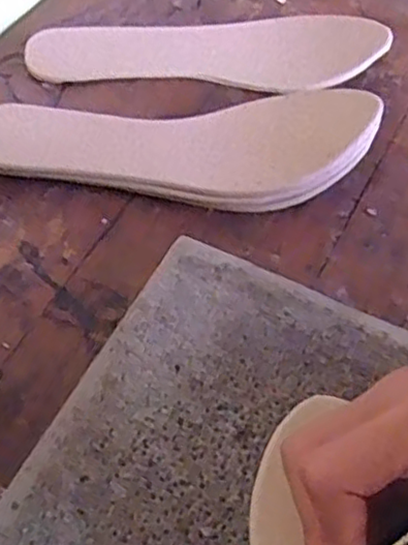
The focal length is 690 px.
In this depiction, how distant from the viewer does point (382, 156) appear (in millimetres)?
435

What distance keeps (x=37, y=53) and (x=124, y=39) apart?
0.060 metres

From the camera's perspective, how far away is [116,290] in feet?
1.188

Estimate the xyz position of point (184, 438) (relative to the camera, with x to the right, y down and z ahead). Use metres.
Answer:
(-0.008, 0.071, 0.293)

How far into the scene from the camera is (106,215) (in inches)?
15.56

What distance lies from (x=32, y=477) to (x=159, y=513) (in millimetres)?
54

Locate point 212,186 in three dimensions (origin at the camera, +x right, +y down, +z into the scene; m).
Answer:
(0.005, -0.047, 0.387)

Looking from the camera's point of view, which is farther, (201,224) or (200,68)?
(200,68)

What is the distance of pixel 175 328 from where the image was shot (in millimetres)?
328

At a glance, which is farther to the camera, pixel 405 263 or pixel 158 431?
pixel 405 263

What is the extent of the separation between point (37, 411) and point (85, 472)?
0.161 feet

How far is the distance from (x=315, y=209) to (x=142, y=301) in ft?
0.415

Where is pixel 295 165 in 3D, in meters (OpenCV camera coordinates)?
(0.050, -0.058, 0.383)

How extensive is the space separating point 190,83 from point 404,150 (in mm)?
148

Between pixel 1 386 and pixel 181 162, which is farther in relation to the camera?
pixel 181 162

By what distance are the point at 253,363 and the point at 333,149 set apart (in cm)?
13.5

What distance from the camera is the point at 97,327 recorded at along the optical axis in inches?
13.64

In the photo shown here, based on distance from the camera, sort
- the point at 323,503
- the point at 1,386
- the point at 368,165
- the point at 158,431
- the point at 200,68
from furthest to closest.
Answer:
1. the point at 200,68
2. the point at 368,165
3. the point at 1,386
4. the point at 158,431
5. the point at 323,503

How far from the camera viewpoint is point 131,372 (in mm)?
311

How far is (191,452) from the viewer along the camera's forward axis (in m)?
0.290

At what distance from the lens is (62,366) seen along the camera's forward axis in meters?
0.331

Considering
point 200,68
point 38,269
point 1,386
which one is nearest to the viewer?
point 1,386

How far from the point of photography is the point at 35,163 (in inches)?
15.35
